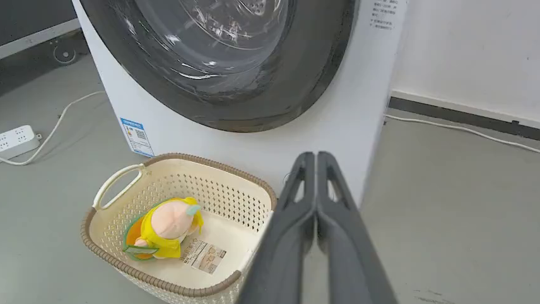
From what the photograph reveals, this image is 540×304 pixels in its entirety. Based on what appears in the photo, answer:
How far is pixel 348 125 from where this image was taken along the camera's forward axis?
1.643ft

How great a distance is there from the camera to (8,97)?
3.849ft

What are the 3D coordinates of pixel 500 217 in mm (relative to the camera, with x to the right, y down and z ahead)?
(548, 156, 673)

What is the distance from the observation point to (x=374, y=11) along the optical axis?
377 mm

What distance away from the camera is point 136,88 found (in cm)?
68.3

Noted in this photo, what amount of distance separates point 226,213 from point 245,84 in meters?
0.306

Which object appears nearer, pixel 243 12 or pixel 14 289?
pixel 243 12

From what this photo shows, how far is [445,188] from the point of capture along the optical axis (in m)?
0.750

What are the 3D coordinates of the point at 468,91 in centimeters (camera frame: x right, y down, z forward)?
(60.5, -18.6, 87.1)

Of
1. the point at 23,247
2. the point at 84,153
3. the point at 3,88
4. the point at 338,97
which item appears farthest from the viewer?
the point at 3,88

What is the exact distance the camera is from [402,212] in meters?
0.709

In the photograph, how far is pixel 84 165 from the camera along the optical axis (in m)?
0.877

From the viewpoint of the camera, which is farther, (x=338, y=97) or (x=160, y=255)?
(x=160, y=255)

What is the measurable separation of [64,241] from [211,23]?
0.550m

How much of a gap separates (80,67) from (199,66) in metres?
0.997

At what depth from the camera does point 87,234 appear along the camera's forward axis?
0.525 m

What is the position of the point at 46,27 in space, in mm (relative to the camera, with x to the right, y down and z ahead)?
(-811, -456, 1195)

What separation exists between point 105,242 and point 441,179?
0.769m

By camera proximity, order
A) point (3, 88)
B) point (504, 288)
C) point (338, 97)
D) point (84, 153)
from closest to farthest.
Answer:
point (338, 97)
point (504, 288)
point (84, 153)
point (3, 88)

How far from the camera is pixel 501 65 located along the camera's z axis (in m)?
0.787

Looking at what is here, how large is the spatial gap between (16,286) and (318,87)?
0.679 m

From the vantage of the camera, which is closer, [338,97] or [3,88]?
[338,97]

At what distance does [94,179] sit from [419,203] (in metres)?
0.814
